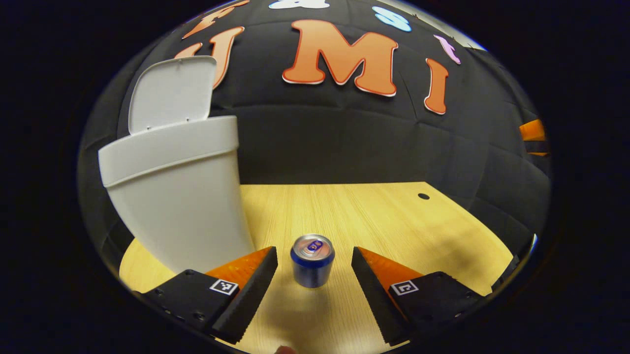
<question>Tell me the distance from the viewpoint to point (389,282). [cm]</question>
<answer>7.3 centimetres</answer>
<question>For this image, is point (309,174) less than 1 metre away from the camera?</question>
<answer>yes</answer>
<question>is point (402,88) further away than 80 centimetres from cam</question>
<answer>no</answer>
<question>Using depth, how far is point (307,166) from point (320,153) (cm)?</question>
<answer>6.6 centimetres</answer>
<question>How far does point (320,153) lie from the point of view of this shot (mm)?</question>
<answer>495 millimetres</answer>
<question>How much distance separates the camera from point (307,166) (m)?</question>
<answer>0.516 metres</answer>
